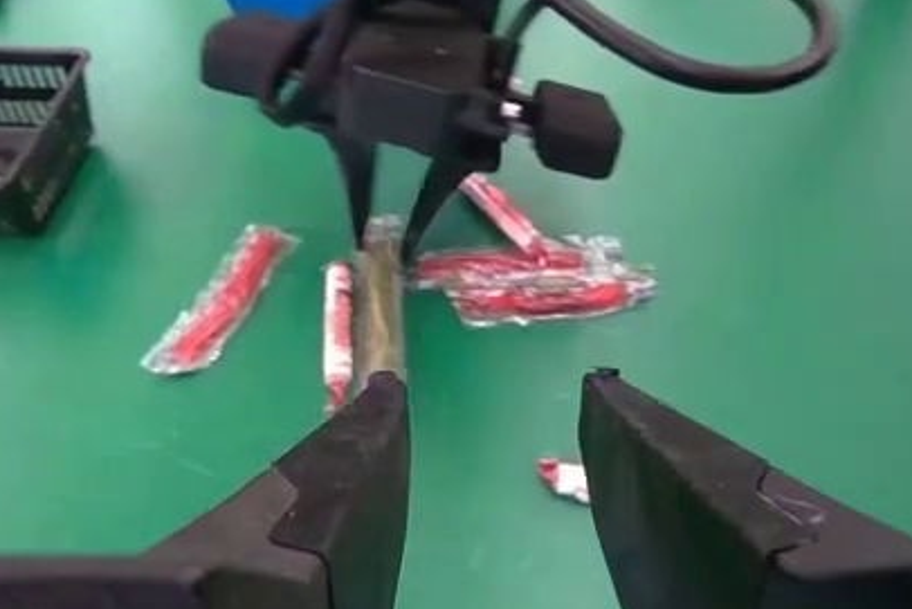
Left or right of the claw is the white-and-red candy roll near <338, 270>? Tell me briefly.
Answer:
Pretty sure it's left.
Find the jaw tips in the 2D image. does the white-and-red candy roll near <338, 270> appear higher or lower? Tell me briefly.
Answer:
The white-and-red candy roll near <338, 270> is higher in the 2D image.
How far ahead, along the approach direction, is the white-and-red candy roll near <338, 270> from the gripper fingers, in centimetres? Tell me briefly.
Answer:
About 24.4 centimeters.
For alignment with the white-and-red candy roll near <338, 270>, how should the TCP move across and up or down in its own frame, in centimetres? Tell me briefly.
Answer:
Go 5.7 centimeters left and 6.5 centimeters down.
